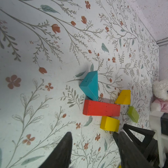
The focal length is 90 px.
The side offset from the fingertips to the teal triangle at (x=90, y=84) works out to 13 mm to the left.
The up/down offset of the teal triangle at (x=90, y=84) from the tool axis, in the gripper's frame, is 7 mm up.
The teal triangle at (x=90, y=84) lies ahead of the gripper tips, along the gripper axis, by 94 mm.
